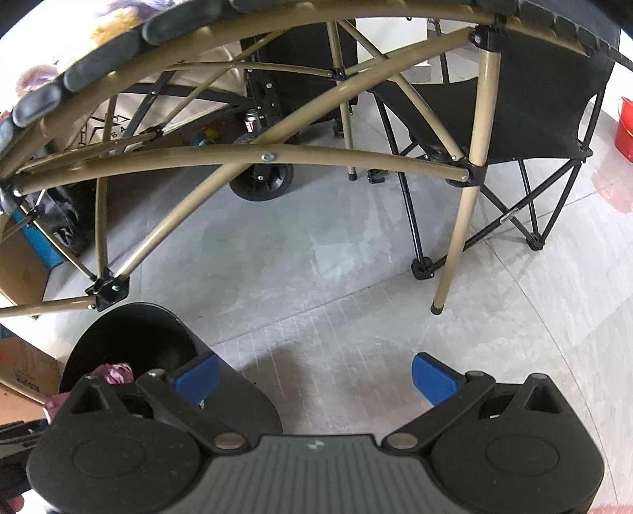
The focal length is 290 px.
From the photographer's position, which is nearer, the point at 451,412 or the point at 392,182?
the point at 451,412

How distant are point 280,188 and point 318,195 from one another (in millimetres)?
97

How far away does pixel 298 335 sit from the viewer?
0.528 meters

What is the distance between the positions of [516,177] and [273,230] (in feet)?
2.343

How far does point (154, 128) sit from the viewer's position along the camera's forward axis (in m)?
0.468

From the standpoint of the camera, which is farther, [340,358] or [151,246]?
[340,358]

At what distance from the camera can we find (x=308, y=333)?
52.6 centimetres

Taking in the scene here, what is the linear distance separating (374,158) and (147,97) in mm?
569

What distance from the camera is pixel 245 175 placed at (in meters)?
0.676

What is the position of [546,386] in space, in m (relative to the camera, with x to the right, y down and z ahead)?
(0.072, 0.032, 0.068)

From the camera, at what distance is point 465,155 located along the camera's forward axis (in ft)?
0.859

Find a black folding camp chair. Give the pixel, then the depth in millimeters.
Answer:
(533, 99), 350 millimeters

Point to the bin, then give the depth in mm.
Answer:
(131,328), 294 mm

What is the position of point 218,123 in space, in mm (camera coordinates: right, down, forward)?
(-393, -639, 985)

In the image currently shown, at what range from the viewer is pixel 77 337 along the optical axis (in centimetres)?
60.1

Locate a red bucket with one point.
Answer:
[624,126]

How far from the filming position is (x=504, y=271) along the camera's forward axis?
0.529m

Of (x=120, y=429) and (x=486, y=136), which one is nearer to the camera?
(x=120, y=429)

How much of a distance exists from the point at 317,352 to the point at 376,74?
43.3 cm

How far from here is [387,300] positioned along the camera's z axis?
53.9cm
